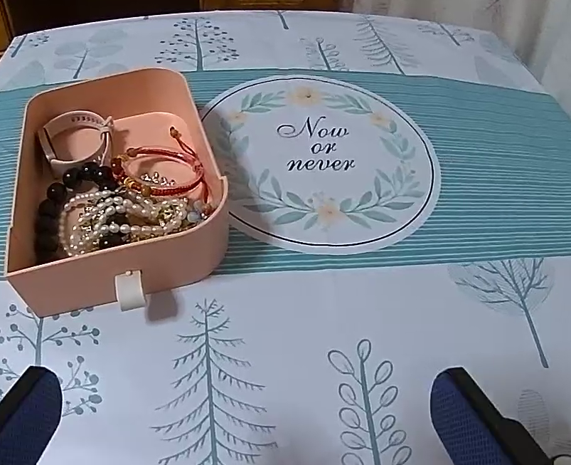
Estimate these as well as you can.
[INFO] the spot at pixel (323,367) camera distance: 9.3in
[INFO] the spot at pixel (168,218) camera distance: 10.5in
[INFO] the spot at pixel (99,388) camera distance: 8.4in
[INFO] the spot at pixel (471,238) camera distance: 12.0in
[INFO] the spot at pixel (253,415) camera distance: 8.5in
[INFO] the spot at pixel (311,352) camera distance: 9.5in
